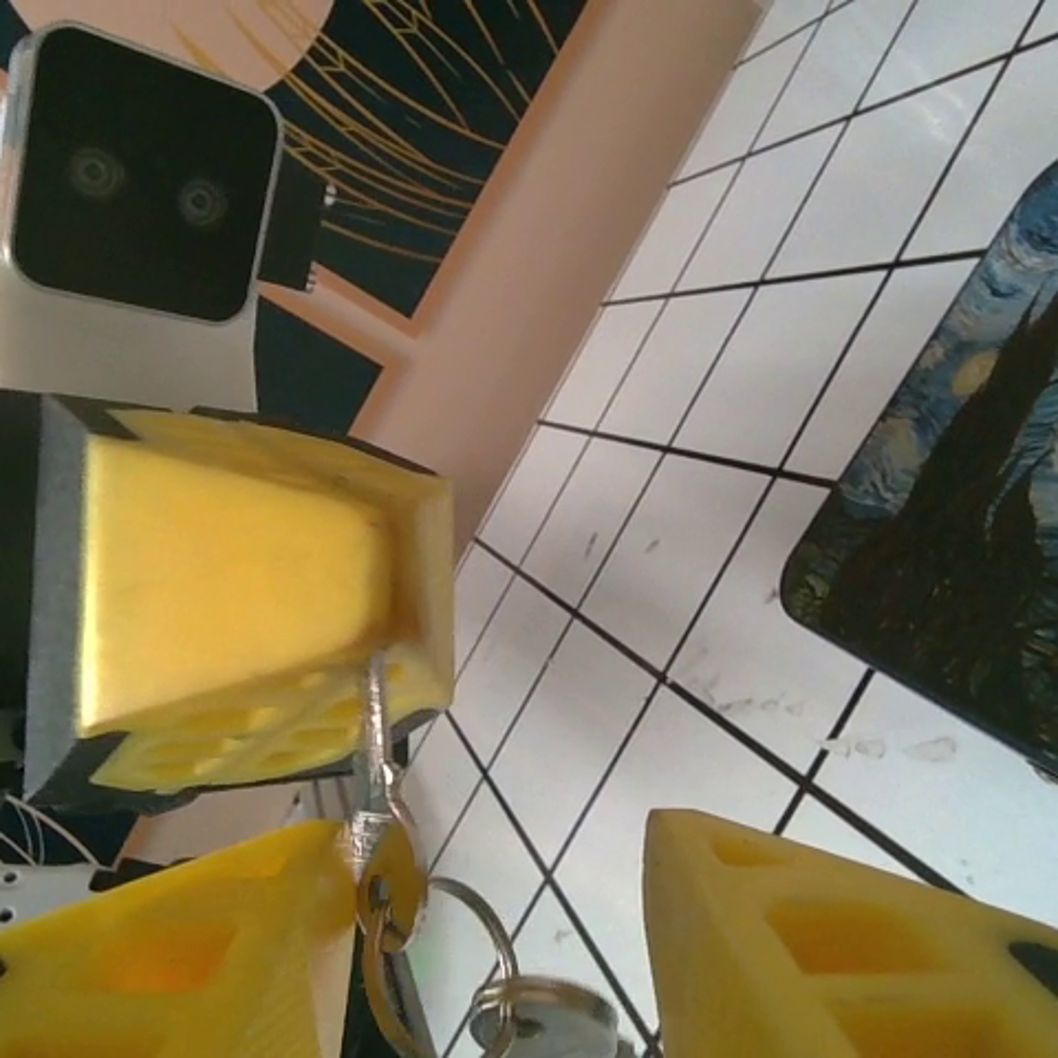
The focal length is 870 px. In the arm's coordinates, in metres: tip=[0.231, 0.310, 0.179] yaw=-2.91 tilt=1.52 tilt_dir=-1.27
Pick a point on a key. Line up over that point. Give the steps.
Key: at (375, 704)
Where the gripper would land: right of the picture
Offset right in the picture ≈ 0.004 m
Offset up in the picture ≈ 0.009 m
Picture right, in the arm's axes = (cos(yaw), sin(yaw)) = (cos(-2.91), sin(-2.91)) = (-0.973, -0.230)
Picture up, in the arm's axes = (-sin(yaw), cos(yaw)) = (0.230, -0.973)
Move = offset right × picture right + offset up × picture up = 0.004 × (-0.973, -0.230) + 0.009 × (0.230, -0.973) = (-0.002, -0.010) m
Goal = tip + move = (0.231, 0.310) + (-0.002, -0.010) = (0.229, 0.300) m
Length of the move = √((-0.002)² + (-0.010)²) = 0.010 m
Lined up before moving (within 0.02 m)? 0.010 < 0.02, so yes
